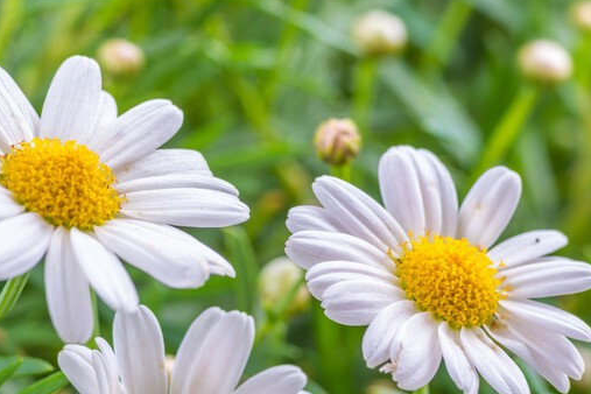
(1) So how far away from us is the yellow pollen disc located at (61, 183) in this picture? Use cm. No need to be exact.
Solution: 18
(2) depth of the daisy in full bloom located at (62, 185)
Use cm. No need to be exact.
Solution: 18
